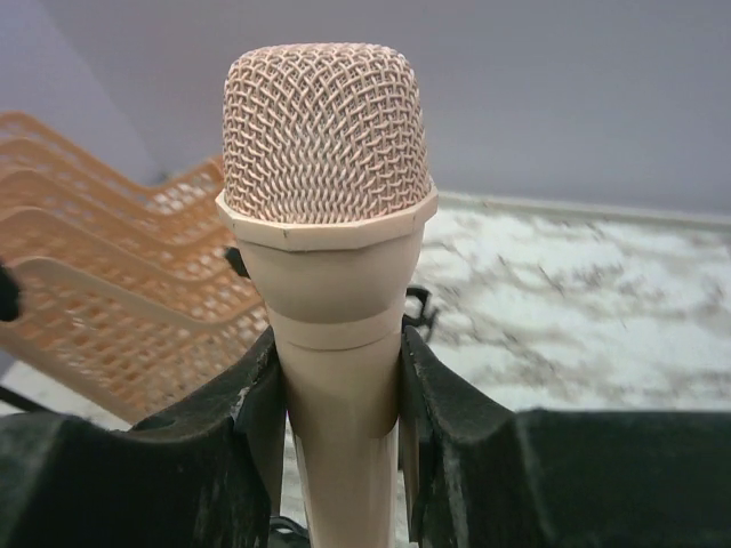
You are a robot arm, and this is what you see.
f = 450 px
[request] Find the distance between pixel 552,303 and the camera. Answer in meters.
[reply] 0.542
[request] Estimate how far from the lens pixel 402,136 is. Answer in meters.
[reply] 0.087
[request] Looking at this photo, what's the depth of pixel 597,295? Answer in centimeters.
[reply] 53.7
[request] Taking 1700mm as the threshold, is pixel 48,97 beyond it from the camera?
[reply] No
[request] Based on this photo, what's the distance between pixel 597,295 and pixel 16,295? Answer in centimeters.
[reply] 57.0
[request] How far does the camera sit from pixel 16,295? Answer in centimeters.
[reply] 30.9
